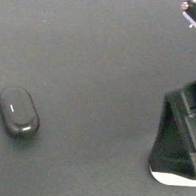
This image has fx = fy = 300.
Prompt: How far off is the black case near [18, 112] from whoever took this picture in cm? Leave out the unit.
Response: 32.9

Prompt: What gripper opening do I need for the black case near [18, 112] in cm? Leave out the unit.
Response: 3.9

